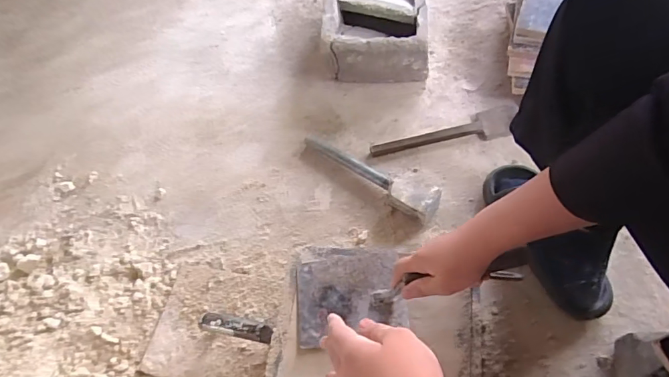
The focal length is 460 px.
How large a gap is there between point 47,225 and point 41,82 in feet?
1.036

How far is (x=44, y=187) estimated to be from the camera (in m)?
0.877

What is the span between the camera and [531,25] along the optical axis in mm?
754

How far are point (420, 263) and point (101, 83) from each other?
77.1cm

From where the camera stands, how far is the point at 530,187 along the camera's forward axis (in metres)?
0.429

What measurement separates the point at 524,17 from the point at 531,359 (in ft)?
1.817

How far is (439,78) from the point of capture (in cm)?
87.3

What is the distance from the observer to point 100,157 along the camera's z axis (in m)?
0.878

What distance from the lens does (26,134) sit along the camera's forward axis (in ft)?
3.040

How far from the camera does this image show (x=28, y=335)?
27.96 inches

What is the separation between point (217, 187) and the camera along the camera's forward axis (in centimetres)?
82.5

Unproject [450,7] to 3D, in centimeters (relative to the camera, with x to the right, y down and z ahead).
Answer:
(24.8, -38.5, 95.1)

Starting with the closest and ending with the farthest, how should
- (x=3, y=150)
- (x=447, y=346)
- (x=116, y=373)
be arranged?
1. (x=447, y=346)
2. (x=116, y=373)
3. (x=3, y=150)

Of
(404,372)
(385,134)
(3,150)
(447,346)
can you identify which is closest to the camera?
(404,372)

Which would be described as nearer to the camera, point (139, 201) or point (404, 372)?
point (404, 372)

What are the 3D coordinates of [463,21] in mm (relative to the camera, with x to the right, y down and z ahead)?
(269, -345, 927)

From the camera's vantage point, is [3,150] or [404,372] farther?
[3,150]

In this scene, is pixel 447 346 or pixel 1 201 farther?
pixel 1 201

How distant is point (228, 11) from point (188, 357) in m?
0.682

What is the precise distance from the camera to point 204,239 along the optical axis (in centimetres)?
79.1

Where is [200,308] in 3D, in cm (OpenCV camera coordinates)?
(-20.1, 18.2, 72.9)

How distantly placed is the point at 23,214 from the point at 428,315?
736 mm
